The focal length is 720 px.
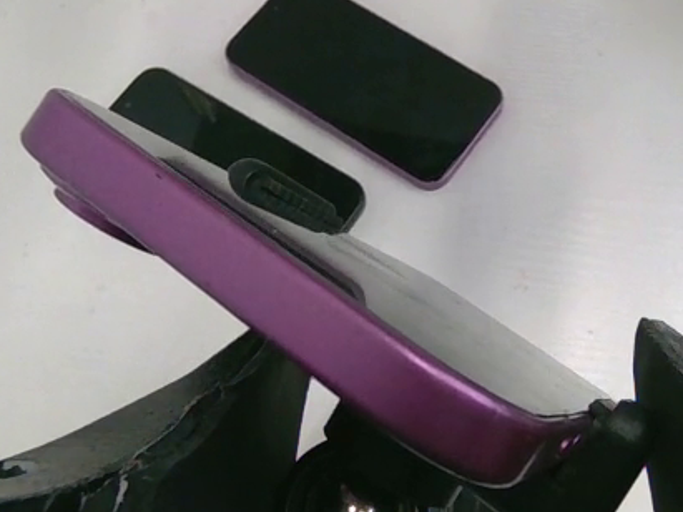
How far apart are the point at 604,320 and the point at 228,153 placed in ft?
0.688

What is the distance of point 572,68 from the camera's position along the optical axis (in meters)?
0.381

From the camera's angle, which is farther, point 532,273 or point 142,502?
point 532,273

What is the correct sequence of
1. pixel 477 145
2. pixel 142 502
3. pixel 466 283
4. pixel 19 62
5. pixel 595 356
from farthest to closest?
pixel 19 62
pixel 477 145
pixel 466 283
pixel 595 356
pixel 142 502

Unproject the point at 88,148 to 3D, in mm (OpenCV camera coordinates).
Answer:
(-27, -12, 87)

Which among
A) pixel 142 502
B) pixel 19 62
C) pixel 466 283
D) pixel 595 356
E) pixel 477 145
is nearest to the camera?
pixel 142 502

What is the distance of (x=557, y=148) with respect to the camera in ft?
1.202

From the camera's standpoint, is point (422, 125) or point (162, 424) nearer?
point (162, 424)

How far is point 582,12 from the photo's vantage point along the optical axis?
0.393 m

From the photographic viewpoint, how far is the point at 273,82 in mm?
403

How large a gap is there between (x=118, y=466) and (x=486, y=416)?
0.039m

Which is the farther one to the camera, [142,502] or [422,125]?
[422,125]

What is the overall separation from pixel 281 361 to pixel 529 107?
0.965 feet

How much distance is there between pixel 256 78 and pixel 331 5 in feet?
0.198

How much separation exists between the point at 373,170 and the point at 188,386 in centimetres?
28.1

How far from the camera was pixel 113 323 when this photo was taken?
1.238 ft

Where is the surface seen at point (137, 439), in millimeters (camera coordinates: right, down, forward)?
(-23, 21, 90)

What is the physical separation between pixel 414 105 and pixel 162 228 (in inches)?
12.41

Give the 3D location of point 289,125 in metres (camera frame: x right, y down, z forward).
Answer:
(-0.026, -0.070, 0.399)

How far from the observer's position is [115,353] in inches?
14.65

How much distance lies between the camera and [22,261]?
0.399 metres

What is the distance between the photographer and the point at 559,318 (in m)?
0.336

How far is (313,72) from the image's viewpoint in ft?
1.313
